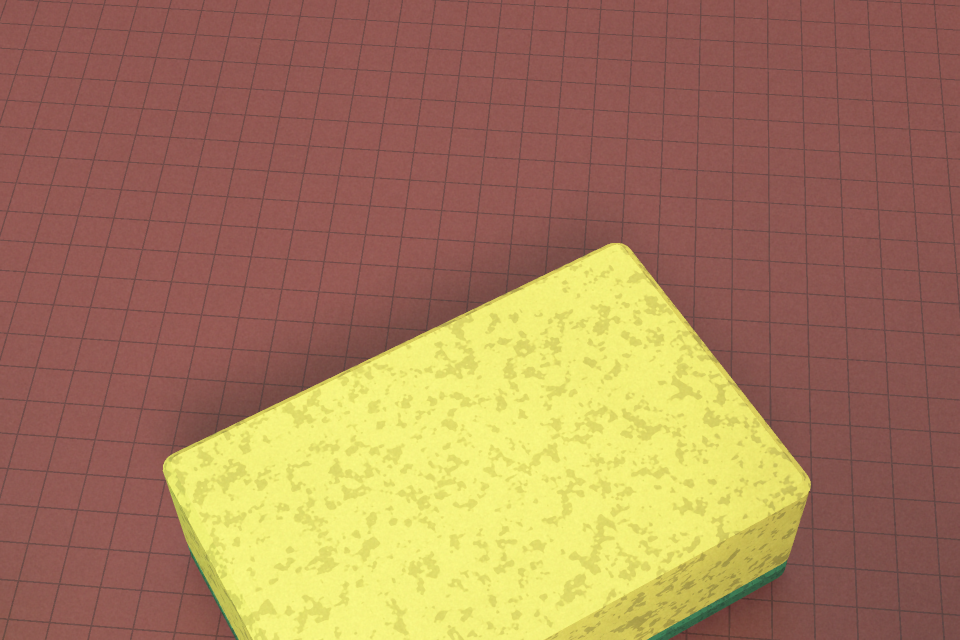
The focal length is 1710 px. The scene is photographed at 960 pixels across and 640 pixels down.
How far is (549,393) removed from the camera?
0.35 meters

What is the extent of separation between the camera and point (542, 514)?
33.5 centimetres

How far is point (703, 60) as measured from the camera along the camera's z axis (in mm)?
456

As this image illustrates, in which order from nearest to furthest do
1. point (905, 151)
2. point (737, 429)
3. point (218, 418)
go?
1. point (737, 429)
2. point (218, 418)
3. point (905, 151)

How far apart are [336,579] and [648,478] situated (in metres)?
0.07

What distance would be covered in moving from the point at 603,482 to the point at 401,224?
11.2cm

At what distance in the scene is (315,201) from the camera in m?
0.43

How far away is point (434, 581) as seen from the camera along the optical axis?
0.33 meters

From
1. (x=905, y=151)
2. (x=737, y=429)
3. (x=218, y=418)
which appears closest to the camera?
(x=737, y=429)

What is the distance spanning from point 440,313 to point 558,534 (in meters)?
0.09

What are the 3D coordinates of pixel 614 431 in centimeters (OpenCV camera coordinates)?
(2.7, 2.3, 34.6)

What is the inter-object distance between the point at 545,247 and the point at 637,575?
11.6cm

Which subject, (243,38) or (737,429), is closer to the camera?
(737,429)

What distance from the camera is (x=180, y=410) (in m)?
0.40

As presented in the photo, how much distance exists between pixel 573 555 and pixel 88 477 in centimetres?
12.1

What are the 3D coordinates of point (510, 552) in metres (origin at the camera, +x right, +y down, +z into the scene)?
(0.006, 0.045, 0.331)

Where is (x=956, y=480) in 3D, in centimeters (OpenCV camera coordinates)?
(10.7, 3.6, 38.4)

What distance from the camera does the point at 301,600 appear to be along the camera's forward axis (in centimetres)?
32.6

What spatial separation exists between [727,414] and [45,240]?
18.0 centimetres

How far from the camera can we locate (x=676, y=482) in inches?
13.35

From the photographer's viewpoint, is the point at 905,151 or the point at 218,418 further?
the point at 905,151

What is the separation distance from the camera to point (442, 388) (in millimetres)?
352
